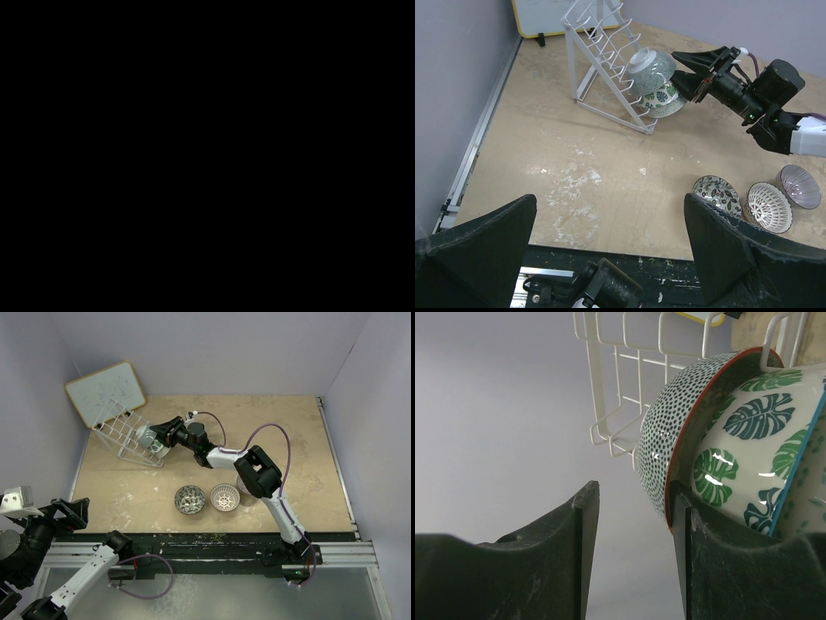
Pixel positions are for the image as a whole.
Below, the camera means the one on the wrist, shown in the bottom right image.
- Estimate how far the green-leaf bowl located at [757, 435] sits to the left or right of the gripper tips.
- 44 millimeters right.
